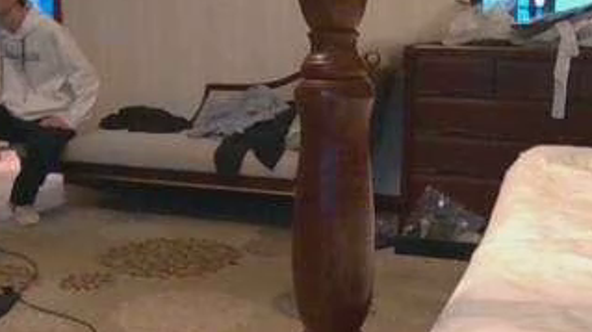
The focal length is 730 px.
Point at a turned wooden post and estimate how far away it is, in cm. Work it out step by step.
Location: (333, 97)
Edges: (297, 105), (372, 105)
Apparent size = 372 - 297 = 75 px
Physical size: about 8.5 cm
Depth = focal length * physical size / apparent size = 730 * 8.5 / 75 = 82.7 cm
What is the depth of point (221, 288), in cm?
269.9
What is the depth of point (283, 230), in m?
3.52
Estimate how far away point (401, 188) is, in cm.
345.9
